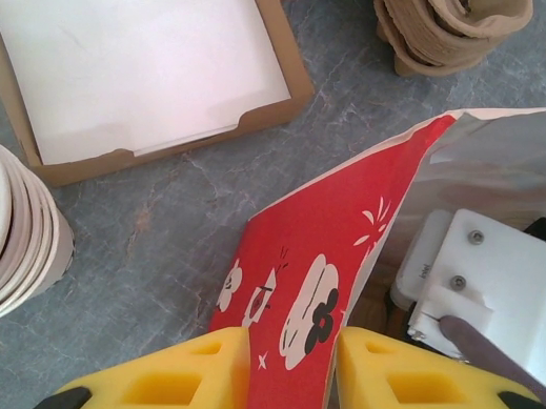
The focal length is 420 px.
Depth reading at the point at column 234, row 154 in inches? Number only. 13.9
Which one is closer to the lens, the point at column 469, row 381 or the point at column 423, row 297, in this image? point at column 469, row 381
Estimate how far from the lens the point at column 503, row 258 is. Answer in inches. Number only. 5.8
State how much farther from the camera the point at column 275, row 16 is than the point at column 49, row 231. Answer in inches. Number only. 5.4
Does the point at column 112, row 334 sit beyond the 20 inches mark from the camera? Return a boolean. false
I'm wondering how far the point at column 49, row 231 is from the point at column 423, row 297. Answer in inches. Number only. 6.6
